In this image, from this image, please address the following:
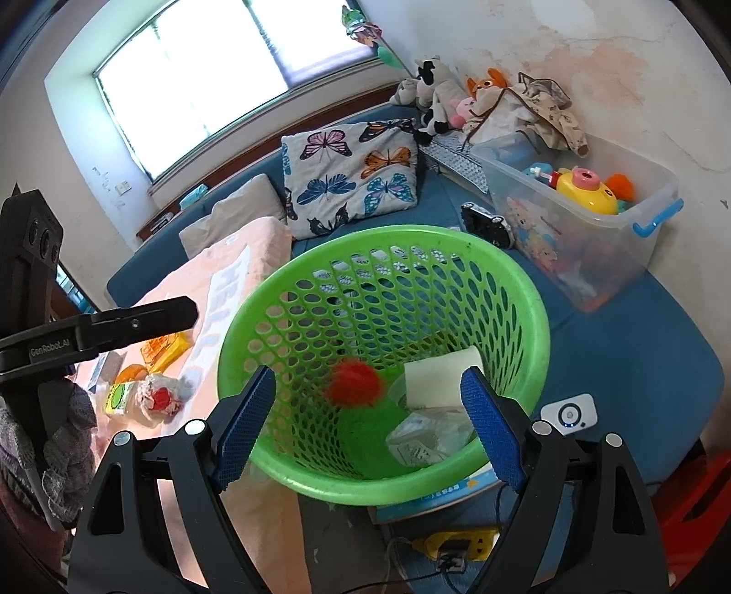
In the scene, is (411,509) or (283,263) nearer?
(411,509)

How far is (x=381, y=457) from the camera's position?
0.942 feet

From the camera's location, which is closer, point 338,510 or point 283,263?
point 338,510

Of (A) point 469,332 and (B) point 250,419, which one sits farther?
(A) point 469,332

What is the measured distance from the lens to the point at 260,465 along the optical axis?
14.2cm

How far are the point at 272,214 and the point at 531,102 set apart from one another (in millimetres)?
1108

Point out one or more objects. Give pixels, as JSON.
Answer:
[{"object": "clear toy box", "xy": [608, 247]}, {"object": "blue bed", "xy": [640, 357]}]

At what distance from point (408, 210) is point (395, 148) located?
1.015 ft

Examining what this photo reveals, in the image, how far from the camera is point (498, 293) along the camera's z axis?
0.789 ft

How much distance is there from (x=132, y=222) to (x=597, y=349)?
2.41 m

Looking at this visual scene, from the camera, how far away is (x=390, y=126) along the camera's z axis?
1.05m

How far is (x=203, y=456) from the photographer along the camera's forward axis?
61 millimetres

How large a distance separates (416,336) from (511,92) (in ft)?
2.24

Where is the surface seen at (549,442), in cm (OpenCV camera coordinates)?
(5.3, 4.3, 6.1)

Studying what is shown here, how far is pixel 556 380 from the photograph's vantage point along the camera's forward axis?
0.38m

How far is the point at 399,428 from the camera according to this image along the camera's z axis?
261 millimetres

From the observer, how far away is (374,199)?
1.03 m

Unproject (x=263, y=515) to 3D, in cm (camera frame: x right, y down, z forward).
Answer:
(-8.6, 18.1, 16.4)
